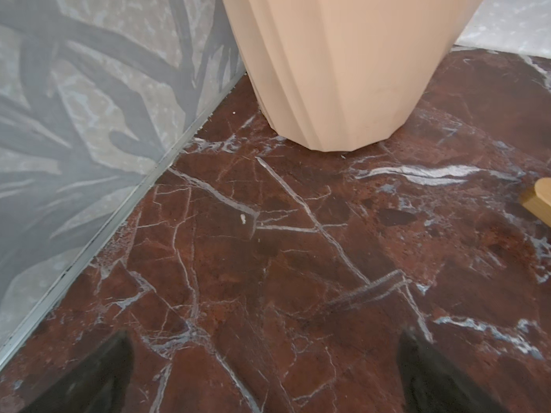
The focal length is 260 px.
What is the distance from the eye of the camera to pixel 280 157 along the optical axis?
24.9 cm

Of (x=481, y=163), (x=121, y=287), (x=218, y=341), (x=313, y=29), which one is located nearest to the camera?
(x=313, y=29)

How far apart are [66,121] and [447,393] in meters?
0.292

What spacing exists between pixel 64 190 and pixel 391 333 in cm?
29.1

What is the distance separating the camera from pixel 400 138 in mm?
248

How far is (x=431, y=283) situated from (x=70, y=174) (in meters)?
0.310

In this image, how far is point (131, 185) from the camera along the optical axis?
0.300 m

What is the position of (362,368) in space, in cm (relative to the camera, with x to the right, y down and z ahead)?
(5.2, 9.1, 16.7)

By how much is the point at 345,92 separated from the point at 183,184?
0.159 meters

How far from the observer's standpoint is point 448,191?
218 millimetres

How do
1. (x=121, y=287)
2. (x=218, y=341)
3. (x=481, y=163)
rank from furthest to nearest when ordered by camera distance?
(x=481, y=163)
(x=121, y=287)
(x=218, y=341)

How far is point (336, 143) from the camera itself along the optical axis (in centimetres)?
22.9

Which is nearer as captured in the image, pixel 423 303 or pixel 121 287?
pixel 423 303

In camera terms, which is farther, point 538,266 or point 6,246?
point 6,246

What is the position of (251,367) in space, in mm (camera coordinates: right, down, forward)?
(-16, 95, 171)

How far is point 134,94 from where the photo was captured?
0.264 m

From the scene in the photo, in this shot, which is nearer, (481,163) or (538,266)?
(538,266)

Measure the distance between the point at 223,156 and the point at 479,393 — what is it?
0.230 m

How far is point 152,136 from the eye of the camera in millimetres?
303

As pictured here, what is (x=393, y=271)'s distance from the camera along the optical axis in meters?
0.192

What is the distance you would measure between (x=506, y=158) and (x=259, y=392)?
257mm

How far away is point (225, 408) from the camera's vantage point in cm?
16.2

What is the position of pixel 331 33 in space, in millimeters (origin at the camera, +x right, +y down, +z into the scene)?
(30, -87, 139)
